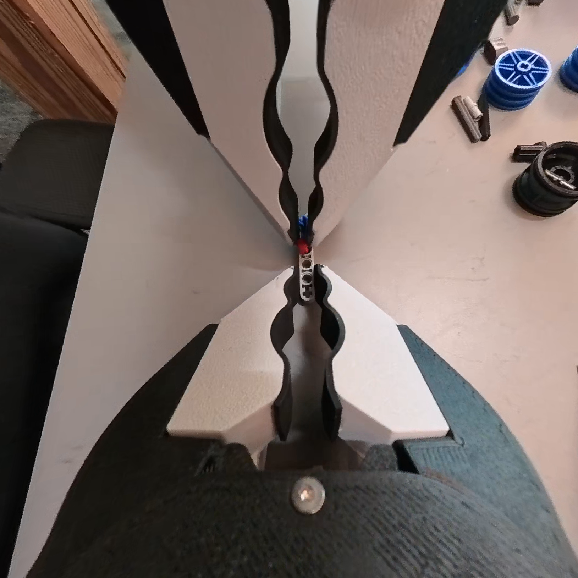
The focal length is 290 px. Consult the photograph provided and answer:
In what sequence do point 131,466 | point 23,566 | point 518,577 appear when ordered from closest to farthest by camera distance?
1. point 518,577
2. point 131,466
3. point 23,566

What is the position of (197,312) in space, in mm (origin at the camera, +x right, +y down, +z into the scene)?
(-49, 13, 158)

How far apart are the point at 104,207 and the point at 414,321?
0.20 metres

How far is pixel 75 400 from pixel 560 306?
0.25 meters

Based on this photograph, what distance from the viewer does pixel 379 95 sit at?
0.252ft

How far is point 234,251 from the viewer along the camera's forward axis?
16.6 cm

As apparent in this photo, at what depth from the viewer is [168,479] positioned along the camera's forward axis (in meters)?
0.06

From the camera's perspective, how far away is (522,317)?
0.437 ft

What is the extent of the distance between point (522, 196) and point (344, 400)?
156 millimetres

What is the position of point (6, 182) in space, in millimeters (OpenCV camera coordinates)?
(-232, -88, 254)

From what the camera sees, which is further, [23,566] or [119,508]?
[23,566]

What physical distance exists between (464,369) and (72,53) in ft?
2.66

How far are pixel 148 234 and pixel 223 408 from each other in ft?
0.46

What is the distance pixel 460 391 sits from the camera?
0.07 metres

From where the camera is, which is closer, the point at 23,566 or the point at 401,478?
the point at 401,478

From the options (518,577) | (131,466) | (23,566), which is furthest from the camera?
(23,566)

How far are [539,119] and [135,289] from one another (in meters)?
0.26

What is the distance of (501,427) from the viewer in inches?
2.39

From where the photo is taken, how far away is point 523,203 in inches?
5.80

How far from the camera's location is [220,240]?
0.17m

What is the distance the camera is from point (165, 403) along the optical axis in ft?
0.23

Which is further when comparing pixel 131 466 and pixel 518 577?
pixel 131 466

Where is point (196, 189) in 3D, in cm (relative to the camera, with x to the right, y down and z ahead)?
(-5.6, -6.1, 18.1)
